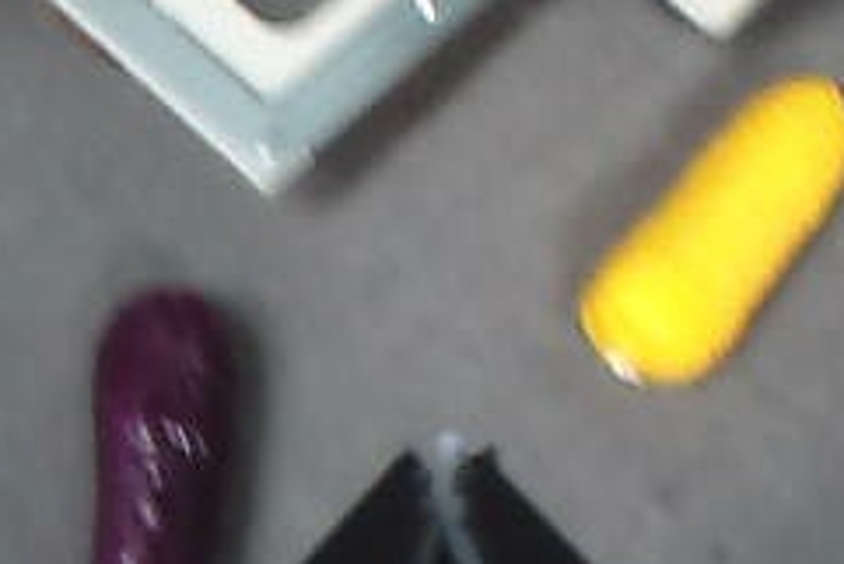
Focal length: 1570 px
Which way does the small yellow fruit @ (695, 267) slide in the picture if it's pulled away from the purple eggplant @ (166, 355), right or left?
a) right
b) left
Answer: a
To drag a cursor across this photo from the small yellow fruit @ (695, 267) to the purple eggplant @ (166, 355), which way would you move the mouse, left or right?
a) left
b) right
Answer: a
